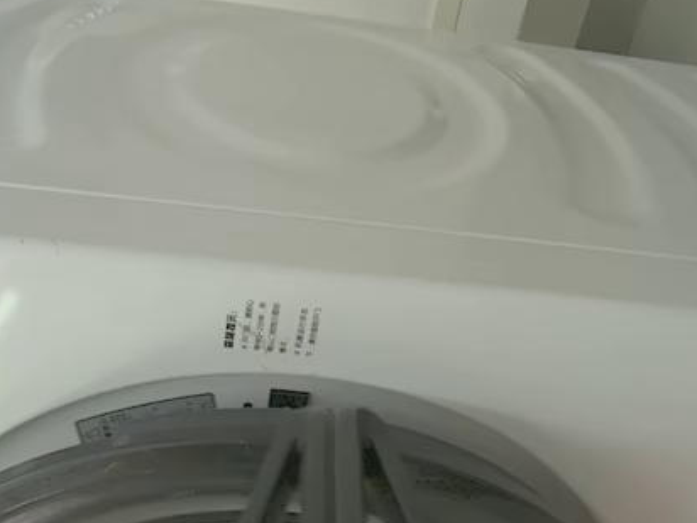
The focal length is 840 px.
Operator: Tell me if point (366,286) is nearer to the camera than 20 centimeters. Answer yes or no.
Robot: no
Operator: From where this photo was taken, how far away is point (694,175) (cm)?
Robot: 58.9 centimeters.
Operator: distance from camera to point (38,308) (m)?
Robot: The depth is 0.395 meters.
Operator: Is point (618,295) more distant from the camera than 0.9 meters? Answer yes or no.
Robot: no
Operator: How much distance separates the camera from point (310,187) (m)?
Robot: Its depth is about 0.474 meters.
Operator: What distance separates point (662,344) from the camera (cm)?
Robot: Around 42.8 centimeters.
